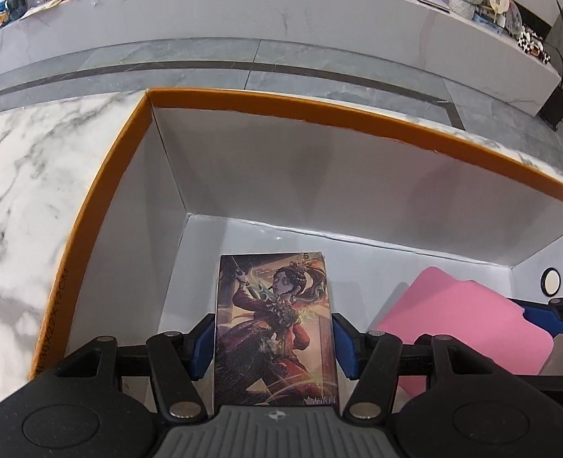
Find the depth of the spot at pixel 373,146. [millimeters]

It's about 138 millimeters away.

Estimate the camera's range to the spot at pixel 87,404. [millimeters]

Around 51 millimeters.

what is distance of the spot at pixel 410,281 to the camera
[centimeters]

I'd say 21.1 centimeters.

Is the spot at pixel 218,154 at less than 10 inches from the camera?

yes

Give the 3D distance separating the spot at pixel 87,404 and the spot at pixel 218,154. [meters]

Straight line: 0.134 meters.

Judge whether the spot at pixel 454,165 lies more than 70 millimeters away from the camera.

yes

